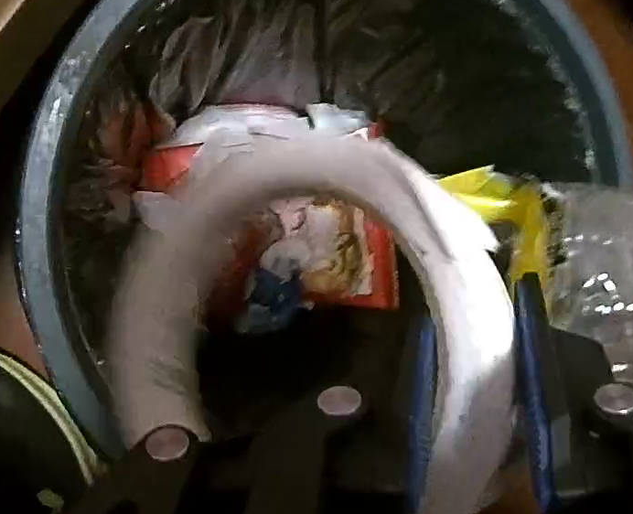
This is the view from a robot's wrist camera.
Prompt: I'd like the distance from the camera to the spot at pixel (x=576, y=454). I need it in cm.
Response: About 6.9 centimeters.

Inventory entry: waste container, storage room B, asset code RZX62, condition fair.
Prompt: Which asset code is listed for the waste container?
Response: RZX62

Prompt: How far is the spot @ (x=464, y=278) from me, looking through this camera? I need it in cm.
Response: About 10.4 centimeters.

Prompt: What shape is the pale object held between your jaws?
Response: It is curved like an arch or a horseshoe.

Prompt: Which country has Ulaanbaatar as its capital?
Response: Ulaanbaatar is the capital of Mongolia.

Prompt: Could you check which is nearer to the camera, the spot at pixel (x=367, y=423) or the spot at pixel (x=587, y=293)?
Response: The spot at pixel (x=367, y=423).

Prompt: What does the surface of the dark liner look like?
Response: It looks wrinkled and slightly shiny, with many creases.

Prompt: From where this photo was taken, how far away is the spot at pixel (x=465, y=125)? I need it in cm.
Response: About 32.3 centimeters.

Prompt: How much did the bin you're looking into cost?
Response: I can't tell that from the photo.

